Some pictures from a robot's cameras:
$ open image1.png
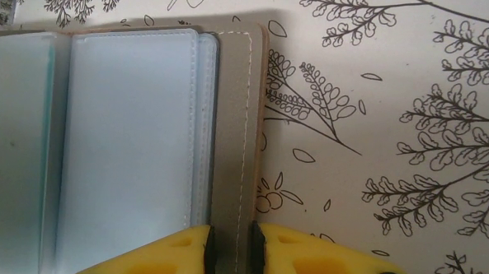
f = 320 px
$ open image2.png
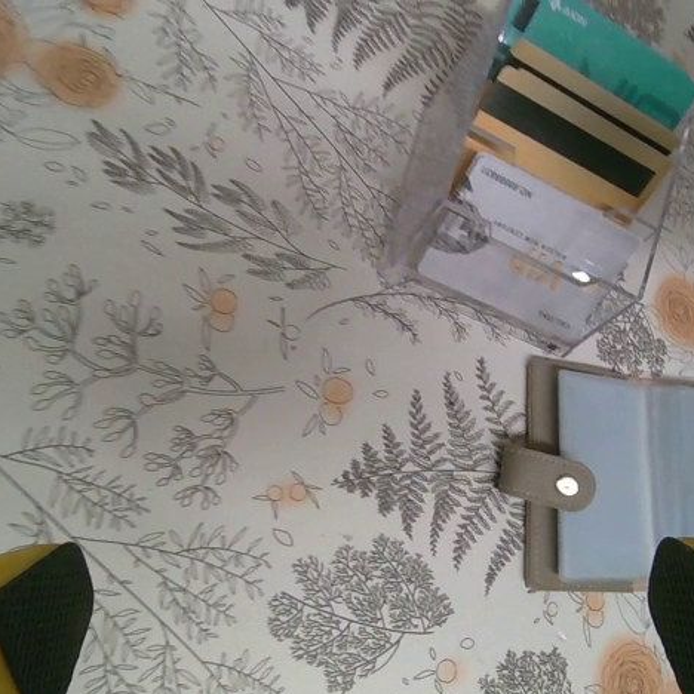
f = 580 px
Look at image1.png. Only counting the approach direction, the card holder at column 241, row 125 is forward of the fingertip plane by 1 cm.
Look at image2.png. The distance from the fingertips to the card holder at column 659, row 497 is 24 cm.
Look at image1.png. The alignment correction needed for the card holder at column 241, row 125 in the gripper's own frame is 0 cm right and 3 cm up.
